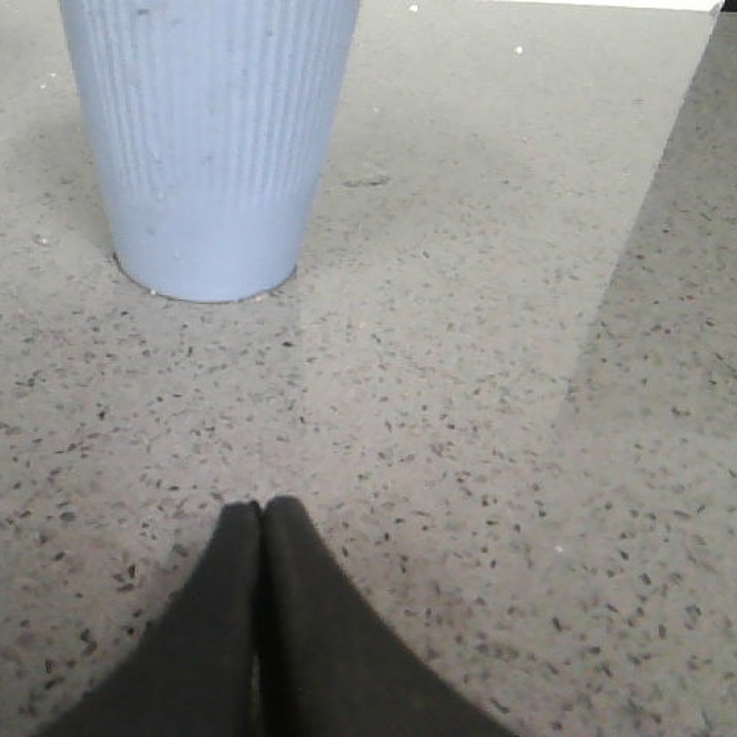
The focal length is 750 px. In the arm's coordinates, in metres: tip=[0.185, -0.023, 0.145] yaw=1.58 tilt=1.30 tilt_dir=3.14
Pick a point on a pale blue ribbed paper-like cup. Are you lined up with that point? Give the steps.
Pale blue ribbed paper-like cup: at (208, 95)
Going straight down, the gripper lands at: (272, 654)
Offset right in the image ~ -0.013 m
Offset up in the image ~ 0.095 m
Image right, in the arm's axes = (cos(yaw), sin(yaw)) = (cos(1.58), sin(1.58)) = (-0.009, 1.000)
Image up, in the arm's axes = (-sin(yaw), cos(yaw)) = (-1.000, -0.009)
Move = offset right * image right + offset up * image up = -0.013 * (-0.009, 1.000) + 0.095 * (-1.000, -0.009) = (-0.095, -0.014) m
Goal = tip + move = (0.185, -0.023) + (-0.095, -0.014) = (0.090, -0.037) m
Length of the move = sqrt((-0.095)**2 + (-0.014)**2) = 0.096 m
Lined up (within 0.02 m)? 0.096 >= 0.02, so no
